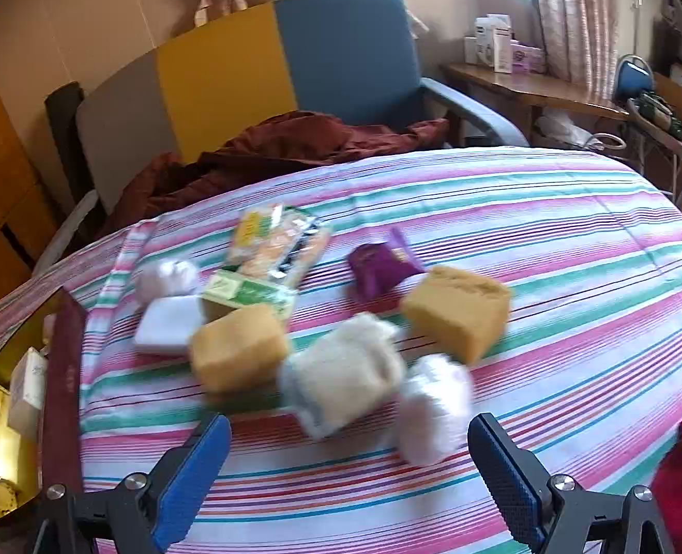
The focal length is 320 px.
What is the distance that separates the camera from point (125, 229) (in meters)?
0.455

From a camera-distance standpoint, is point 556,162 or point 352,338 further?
point 556,162

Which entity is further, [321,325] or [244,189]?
[244,189]

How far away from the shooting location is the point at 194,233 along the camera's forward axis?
38.1cm

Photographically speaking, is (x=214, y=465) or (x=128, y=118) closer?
(x=214, y=465)

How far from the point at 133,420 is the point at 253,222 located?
230 millimetres

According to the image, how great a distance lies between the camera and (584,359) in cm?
18.3

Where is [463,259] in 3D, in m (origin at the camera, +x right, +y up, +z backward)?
(0.110, 0.018, -0.275)

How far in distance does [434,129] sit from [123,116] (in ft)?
2.981

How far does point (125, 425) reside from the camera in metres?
0.202

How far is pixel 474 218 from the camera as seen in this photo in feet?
1.030

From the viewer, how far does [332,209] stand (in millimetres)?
358

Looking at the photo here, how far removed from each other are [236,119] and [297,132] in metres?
0.429

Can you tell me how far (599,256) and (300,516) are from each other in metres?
0.354

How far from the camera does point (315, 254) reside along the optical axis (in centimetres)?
29.5

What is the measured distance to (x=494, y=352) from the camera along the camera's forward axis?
0.669 feet

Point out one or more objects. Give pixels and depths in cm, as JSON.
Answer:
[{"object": "purple pouch", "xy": [380, 269], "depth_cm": 24.7}, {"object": "dark red blanket", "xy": [272, 153], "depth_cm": 51.7}, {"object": "cluttered wooden desk", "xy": [530, 87], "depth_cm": 69.2}, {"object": "white wad", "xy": [435, 406], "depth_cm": 15.3}, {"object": "cream rolled cloth", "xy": [346, 372], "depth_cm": 17.1}, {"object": "green packet", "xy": [245, 290], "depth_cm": 23.4}]

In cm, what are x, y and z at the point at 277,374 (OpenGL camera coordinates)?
(-4.2, -6.3, -19.8)
